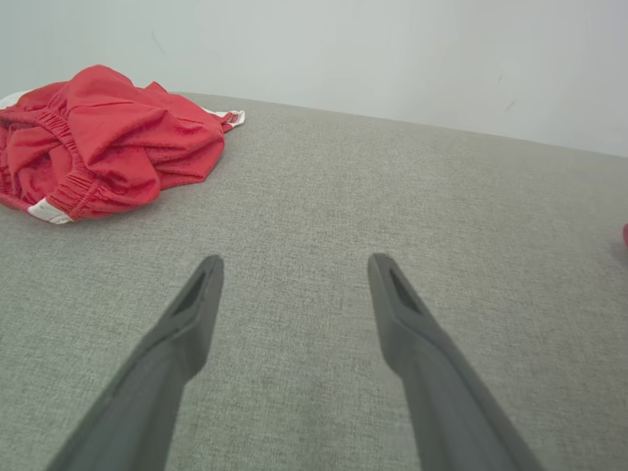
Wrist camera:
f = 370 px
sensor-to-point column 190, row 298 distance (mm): 90
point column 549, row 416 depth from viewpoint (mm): 167
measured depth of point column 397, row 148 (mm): 356
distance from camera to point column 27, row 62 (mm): 595
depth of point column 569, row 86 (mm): 576
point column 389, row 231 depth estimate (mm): 248
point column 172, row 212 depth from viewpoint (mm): 241
